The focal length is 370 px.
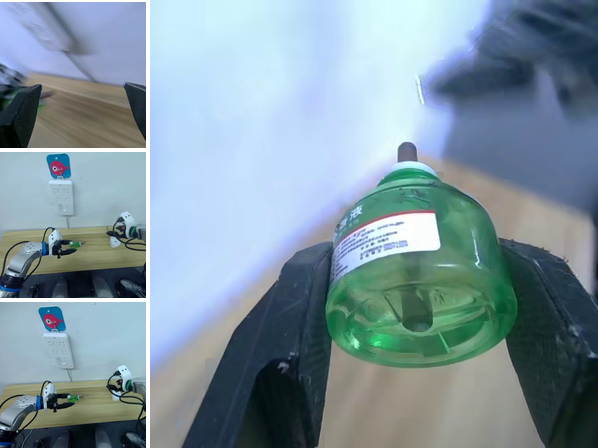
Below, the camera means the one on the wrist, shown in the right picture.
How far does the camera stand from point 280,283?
0.245 feet

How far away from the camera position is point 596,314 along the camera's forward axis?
6.1cm

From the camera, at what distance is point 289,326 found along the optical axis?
64 mm

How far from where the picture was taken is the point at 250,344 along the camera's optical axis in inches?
2.44

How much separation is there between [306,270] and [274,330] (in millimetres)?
17

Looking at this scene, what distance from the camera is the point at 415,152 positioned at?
123 millimetres

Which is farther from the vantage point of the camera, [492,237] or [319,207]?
[319,207]

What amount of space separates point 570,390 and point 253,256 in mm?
284

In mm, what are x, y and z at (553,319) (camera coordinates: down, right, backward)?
(17, 31, -63)

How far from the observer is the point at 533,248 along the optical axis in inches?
3.21

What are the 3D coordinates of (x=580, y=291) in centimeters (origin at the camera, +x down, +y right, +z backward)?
(1.2, 3.8, -6.6)

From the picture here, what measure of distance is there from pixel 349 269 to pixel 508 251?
3.6 centimetres

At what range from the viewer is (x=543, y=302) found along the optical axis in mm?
67

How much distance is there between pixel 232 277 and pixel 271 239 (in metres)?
0.047

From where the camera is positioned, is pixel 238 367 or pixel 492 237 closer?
pixel 238 367

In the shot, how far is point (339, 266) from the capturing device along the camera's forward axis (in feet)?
0.260

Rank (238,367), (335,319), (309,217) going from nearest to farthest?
1. (238,367)
2. (335,319)
3. (309,217)

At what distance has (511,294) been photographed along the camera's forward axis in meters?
0.075

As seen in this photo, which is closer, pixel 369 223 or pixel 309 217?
pixel 369 223

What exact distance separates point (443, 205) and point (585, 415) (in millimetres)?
47

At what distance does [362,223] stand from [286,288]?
21mm

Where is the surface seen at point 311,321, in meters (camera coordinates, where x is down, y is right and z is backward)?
(0.018, -0.012, -0.069)

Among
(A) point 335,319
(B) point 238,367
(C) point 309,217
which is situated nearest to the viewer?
(B) point 238,367
